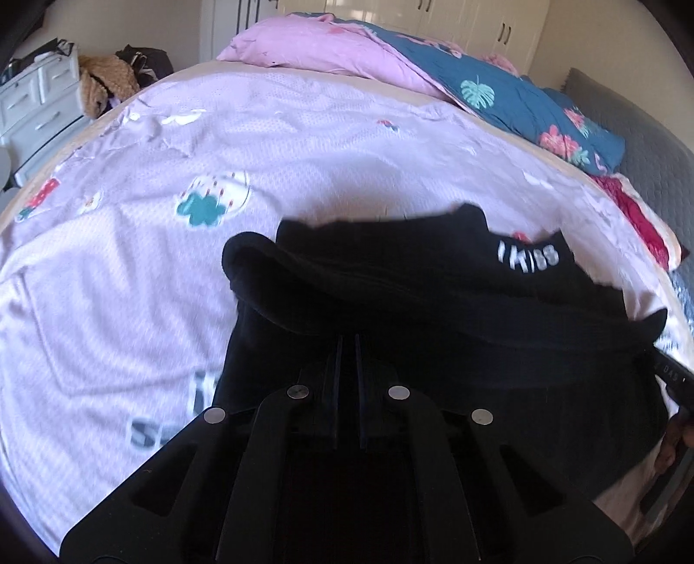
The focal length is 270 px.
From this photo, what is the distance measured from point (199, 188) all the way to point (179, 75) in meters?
0.87

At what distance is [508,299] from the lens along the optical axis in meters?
0.17

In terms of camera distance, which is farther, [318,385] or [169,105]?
[169,105]

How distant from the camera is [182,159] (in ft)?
0.72

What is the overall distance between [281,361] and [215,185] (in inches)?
5.63

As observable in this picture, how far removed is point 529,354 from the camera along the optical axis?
14.2cm

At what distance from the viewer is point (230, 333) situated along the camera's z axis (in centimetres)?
13.2

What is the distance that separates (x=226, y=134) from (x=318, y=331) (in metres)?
0.27

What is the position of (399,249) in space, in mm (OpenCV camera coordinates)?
(36, -18, 180)

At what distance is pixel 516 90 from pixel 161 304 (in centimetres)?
100.3

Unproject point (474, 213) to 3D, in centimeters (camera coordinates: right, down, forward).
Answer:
(11.2, -5.5, 21.0)

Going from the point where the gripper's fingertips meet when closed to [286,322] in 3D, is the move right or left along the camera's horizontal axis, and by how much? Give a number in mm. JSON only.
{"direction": "left", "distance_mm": 27}

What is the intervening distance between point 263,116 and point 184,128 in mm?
107

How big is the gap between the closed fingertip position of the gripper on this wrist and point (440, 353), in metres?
0.05

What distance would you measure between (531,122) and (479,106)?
19.8 centimetres

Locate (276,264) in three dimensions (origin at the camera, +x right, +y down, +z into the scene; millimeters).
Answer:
(-31, -5, 117)

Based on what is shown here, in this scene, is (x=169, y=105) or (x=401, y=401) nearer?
(x=401, y=401)

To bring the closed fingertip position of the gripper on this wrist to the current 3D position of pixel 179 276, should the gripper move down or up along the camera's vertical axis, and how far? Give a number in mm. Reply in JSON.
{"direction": "up", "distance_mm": 35}

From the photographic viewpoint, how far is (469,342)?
0.14m

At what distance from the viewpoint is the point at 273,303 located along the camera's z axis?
118 mm

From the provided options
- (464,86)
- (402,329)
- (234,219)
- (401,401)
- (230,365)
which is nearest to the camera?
(401,401)

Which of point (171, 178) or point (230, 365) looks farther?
point (171, 178)

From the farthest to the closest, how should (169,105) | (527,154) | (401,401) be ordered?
1. (527,154)
2. (169,105)
3. (401,401)

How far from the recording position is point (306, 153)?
247 mm

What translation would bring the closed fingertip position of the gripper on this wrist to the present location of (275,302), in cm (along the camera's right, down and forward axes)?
(-3.2, -2.3, -1.3)

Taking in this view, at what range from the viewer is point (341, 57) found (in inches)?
26.18

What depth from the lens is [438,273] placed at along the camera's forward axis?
0.17 meters
